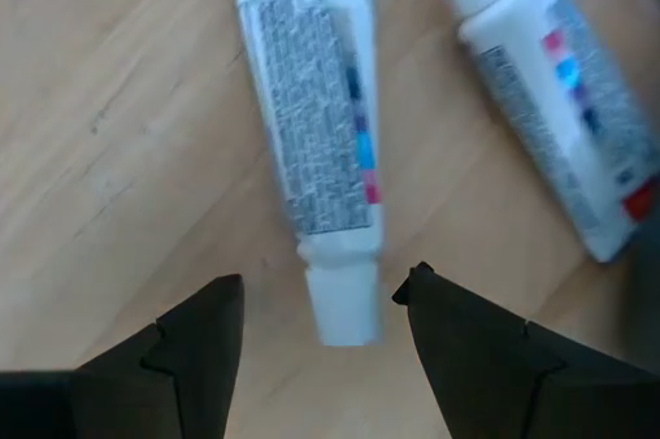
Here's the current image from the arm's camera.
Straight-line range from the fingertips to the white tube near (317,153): 35 millimetres.
